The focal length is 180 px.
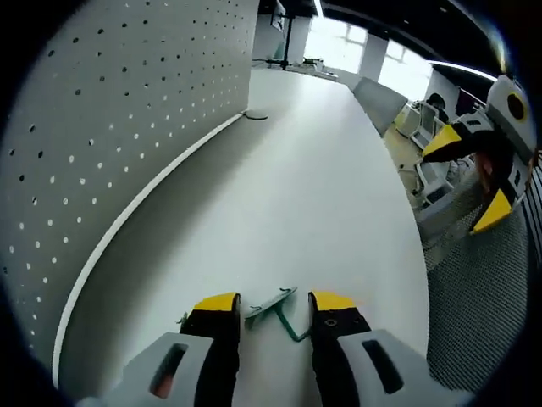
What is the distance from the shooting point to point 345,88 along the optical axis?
1085 millimetres

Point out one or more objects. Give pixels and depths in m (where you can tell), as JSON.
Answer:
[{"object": "white table", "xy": [322, 195], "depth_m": 0.219}, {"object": "pegboard", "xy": [102, 110]}]

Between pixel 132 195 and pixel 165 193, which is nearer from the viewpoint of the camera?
pixel 132 195

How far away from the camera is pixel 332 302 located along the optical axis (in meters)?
0.087

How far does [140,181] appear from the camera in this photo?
16.8 centimetres

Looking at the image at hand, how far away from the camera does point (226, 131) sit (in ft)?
0.999

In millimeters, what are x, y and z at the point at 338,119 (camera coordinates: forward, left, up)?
(445, -189, 258)

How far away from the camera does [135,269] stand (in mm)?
126

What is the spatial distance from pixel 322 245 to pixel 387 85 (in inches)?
222.27

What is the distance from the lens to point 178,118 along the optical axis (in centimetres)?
19.2

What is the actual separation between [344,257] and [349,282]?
27 millimetres

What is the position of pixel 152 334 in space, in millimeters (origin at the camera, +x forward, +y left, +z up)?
(93, 96, -101)

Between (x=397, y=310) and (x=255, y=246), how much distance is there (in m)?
0.161

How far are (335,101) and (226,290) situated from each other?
0.775m

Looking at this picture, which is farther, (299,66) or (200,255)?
(299,66)

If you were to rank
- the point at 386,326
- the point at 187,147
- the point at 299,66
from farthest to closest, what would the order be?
1. the point at 299,66
2. the point at 187,147
3. the point at 386,326

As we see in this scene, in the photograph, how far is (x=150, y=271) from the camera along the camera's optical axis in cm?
12.8

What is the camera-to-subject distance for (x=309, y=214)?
0.643 feet
